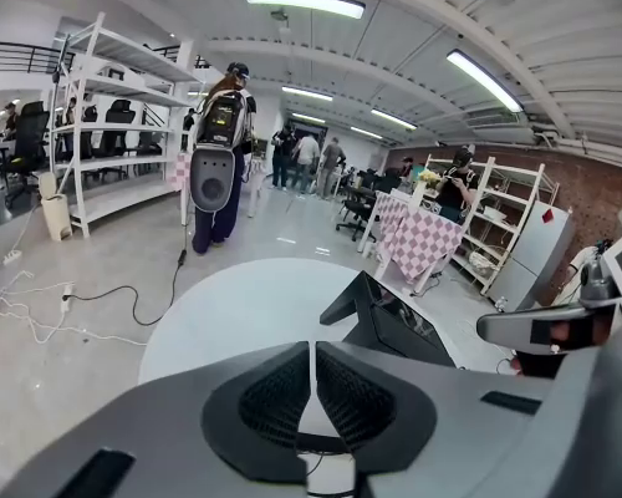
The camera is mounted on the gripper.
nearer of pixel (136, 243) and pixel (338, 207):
pixel (136, 243)
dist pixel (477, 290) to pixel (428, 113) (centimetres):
407
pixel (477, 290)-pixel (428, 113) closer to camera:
pixel (477, 290)
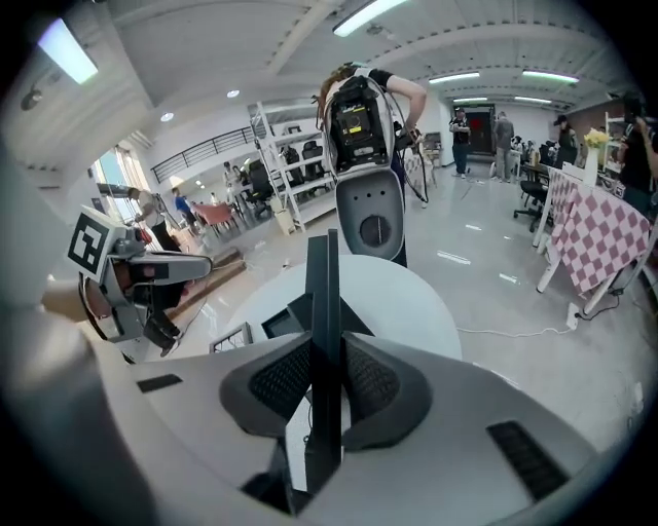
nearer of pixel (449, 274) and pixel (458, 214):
pixel (449, 274)
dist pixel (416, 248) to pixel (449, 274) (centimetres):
45
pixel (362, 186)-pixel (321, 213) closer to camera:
pixel (362, 186)
